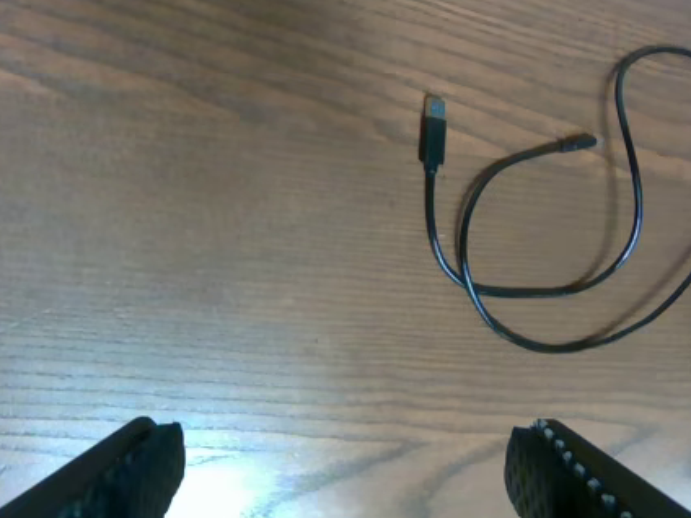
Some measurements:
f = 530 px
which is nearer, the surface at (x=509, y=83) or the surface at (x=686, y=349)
The surface at (x=509, y=83), it seems.
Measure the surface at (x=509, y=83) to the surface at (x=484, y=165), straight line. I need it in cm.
Estimated: 5.7 centimeters.
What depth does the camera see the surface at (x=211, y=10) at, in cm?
28.2 centimeters.
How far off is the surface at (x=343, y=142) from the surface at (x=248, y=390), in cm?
About 14.9 centimeters.
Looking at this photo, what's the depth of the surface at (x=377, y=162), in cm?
Estimated at 31.2 centimeters.
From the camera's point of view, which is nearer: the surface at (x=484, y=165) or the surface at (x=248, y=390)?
The surface at (x=248, y=390) sits closer.
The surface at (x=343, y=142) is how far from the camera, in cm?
Approximately 30.6 centimeters.
